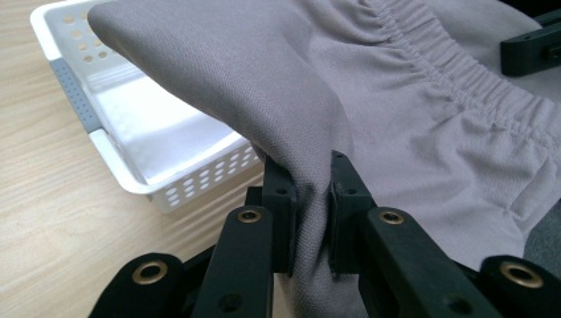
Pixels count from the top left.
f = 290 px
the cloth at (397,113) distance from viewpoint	169 mm
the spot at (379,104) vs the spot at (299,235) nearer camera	The spot at (299,235)
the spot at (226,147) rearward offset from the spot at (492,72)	51 mm
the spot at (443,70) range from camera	174 mm
